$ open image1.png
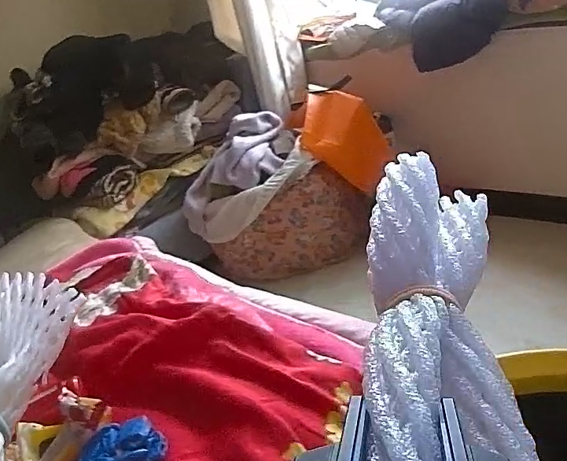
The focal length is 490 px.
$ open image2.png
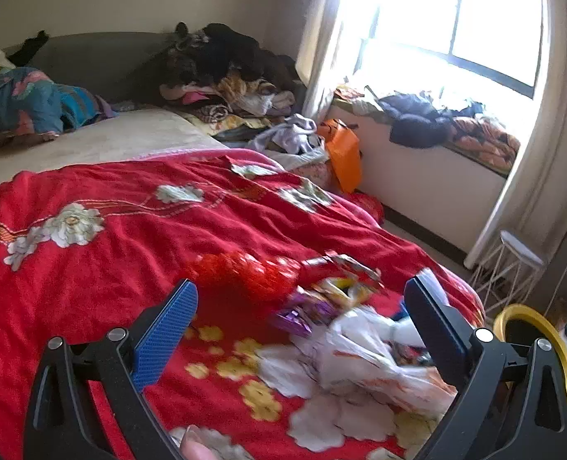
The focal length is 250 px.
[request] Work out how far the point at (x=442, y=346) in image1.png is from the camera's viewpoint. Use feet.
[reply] 0.4 ft.
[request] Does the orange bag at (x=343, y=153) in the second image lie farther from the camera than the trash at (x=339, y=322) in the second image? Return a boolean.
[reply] True
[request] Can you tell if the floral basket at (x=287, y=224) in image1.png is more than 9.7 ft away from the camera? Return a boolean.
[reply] False
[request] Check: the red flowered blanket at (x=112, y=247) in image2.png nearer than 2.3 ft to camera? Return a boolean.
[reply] True
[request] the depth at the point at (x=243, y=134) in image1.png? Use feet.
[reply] 5.5 ft.
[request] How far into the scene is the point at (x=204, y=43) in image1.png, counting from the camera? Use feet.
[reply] 6.6 ft.
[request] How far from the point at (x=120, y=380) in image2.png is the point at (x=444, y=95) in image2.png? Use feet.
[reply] 8.2 ft.
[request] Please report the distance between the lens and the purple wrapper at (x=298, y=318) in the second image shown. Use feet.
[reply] 0.8 ft.
